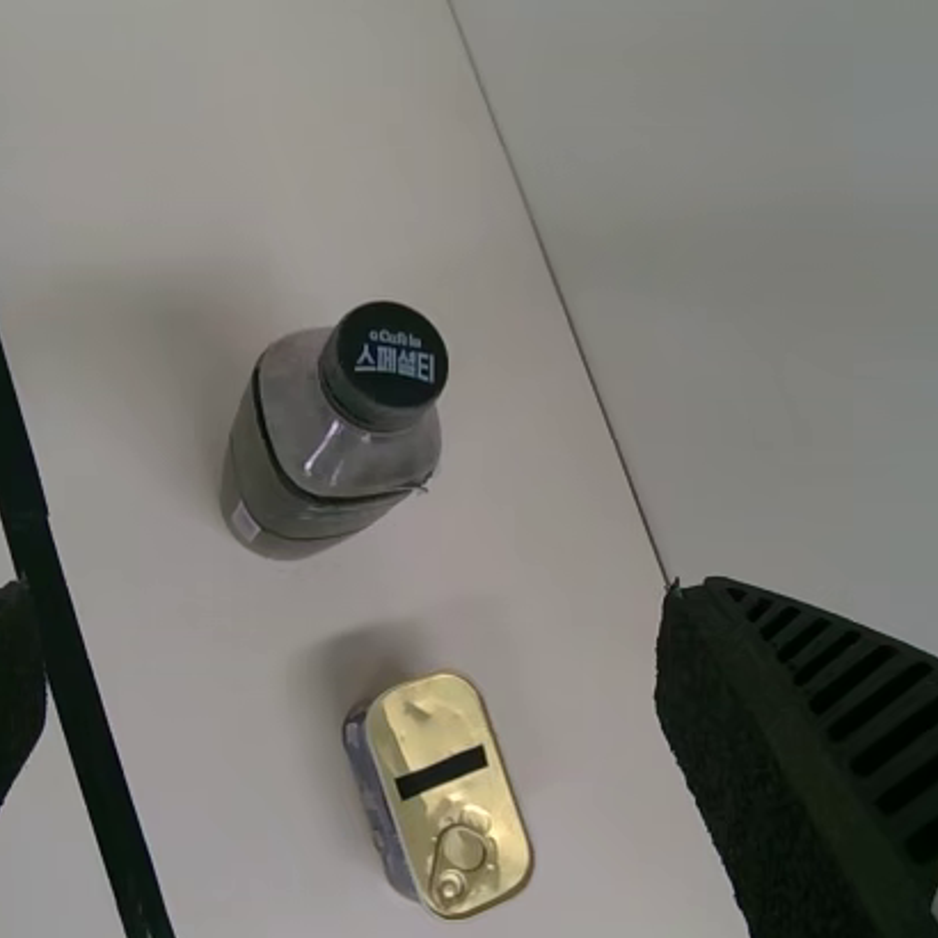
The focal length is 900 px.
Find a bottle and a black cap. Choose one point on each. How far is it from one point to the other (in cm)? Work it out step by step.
Bottle: pixel (335, 433), depth ~ 30.7 cm
Black cap: pixel (385, 364), depth ~ 28.8 cm
Gap in the image plane ~ 2.6 cm
Depth gap = 30.7 - 28.8 = 1.9 cm
Straight-line distance = sqrt(gap in the image plane**2 + depth gap**2) = sqrt(2.6**2 + 1.9**2) = 3.2 cm
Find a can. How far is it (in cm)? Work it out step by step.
Location: (442, 811)
Edge pixels: (401, 686), (475, 914)
Apparent size = sqrt((475 - 401)**2 + (914 - 686)**2) = 240 px
Actual size ~ 10.0 cm
Distance from the camera = focal length * actual size / apparent size = 900 * 10.0 / 240 = 37.5 cm
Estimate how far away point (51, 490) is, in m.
0.400
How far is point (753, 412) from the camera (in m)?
0.432
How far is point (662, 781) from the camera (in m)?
0.473
